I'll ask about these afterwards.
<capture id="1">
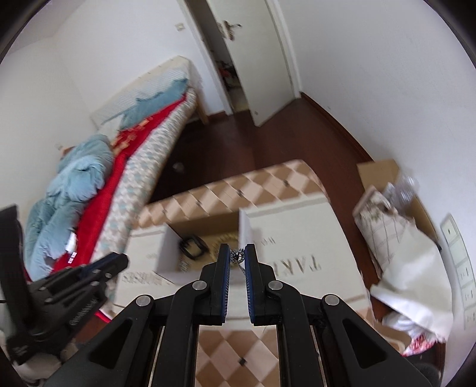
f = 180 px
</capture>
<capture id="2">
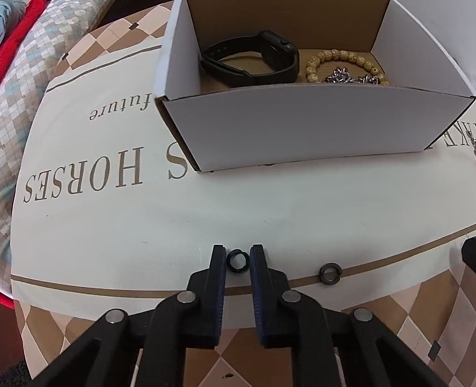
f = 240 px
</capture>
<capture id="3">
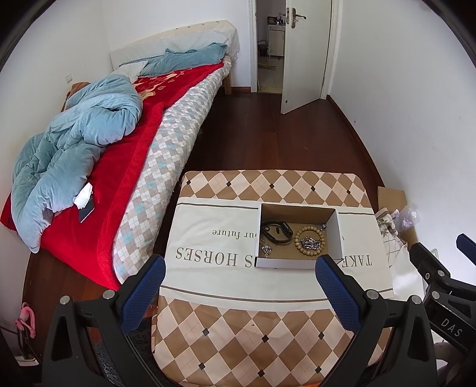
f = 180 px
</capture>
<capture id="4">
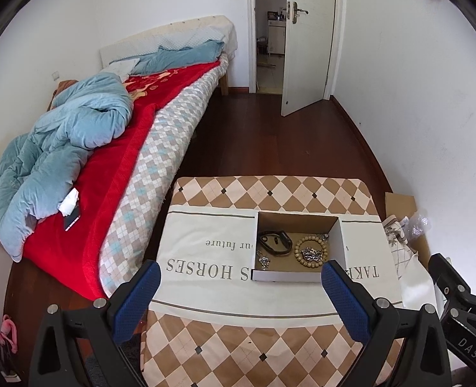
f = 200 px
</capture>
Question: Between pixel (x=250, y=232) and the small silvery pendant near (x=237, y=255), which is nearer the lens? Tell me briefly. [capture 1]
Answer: Should be the small silvery pendant near (x=237, y=255).

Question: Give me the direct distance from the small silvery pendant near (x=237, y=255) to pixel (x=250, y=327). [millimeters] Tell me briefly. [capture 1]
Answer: I'd say 221 millimetres.

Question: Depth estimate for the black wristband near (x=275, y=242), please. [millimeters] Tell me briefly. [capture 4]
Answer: Estimated at 411 millimetres.

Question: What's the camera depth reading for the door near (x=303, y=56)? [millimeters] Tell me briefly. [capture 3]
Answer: That's 1192 millimetres.

